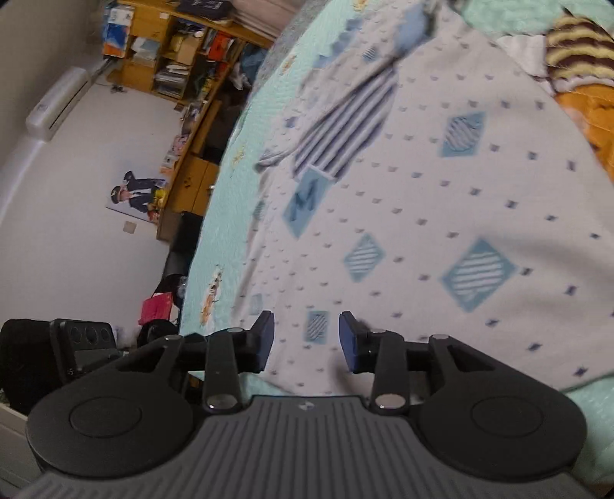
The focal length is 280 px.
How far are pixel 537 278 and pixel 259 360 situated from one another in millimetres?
118

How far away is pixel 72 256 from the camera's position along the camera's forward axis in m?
1.569

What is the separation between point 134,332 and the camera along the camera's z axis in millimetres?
1592

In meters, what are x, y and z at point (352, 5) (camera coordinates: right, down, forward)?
(0.097, -0.517, 0.441)

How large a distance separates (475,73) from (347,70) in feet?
0.798

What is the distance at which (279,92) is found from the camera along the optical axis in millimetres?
706

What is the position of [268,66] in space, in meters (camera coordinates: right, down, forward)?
(-0.190, -0.906, 1.212)

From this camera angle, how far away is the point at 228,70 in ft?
6.769

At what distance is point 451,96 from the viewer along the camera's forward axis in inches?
6.37

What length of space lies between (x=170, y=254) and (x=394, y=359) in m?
2.054

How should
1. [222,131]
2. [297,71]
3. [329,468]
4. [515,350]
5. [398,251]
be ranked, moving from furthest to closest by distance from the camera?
[222,131], [297,71], [398,251], [515,350], [329,468]

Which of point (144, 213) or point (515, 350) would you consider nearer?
point (515, 350)

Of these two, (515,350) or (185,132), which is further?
(185,132)

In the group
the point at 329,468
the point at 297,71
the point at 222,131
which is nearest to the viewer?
the point at 329,468

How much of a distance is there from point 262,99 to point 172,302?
129.7 cm

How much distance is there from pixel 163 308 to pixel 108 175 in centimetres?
122.9

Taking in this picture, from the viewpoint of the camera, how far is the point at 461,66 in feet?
0.512

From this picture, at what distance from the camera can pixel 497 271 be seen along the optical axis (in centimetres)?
11.3

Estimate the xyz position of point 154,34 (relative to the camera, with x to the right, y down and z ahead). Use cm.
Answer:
(-131.0, -184.6, 168.3)

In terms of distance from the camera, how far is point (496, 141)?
4.97 inches

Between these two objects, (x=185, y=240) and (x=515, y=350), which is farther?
(x=185, y=240)

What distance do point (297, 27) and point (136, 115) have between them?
196.3 cm

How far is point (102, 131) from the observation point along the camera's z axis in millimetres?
1919
